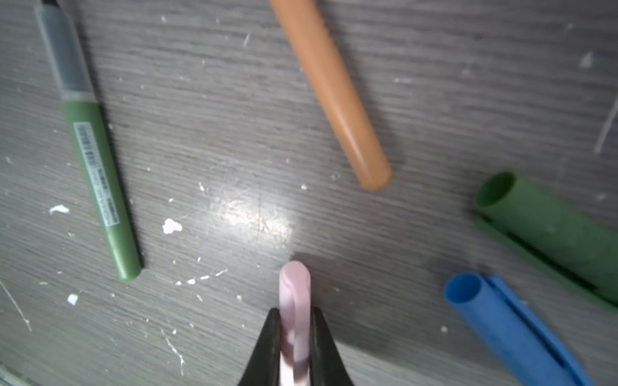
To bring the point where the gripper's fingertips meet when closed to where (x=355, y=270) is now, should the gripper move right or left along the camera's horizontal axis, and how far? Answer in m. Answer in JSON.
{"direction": "right", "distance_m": 0.025}

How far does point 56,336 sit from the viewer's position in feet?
0.523

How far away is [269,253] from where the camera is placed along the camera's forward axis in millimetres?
94

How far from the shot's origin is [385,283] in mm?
84

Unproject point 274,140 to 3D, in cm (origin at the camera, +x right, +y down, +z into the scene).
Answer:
(-0.8, -1.9, 8.0)

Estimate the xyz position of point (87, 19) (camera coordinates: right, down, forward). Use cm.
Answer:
(-8.3, -6.6, 8.6)

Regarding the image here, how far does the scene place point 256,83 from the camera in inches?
3.01

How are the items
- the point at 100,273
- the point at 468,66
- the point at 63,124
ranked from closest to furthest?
the point at 468,66, the point at 63,124, the point at 100,273

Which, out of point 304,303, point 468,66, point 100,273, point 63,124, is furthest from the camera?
point 100,273

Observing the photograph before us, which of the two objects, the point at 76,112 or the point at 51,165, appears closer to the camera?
the point at 76,112

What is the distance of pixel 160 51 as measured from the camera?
3.24 inches

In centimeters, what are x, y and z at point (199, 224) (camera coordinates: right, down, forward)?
(-4.4, 1.2, 9.9)

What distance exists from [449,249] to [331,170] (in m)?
0.048

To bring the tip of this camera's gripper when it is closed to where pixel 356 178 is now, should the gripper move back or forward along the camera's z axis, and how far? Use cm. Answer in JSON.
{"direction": "back", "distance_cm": 1.8}

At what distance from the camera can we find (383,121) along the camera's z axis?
0.070m

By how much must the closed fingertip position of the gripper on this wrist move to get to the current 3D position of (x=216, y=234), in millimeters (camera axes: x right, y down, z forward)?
(-35, -34, 4)

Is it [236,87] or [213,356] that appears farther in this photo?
[213,356]

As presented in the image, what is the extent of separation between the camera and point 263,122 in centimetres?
8.0

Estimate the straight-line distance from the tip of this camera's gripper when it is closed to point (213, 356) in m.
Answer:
0.061

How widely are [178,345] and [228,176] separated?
0.105m

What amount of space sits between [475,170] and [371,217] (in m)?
0.034

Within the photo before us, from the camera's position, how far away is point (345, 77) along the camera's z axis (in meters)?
0.063

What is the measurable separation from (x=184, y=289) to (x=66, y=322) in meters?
0.115

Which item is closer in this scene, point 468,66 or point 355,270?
point 468,66

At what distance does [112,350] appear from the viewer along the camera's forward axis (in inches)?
5.71

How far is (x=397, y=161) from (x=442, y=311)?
57 mm

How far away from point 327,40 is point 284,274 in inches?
3.00
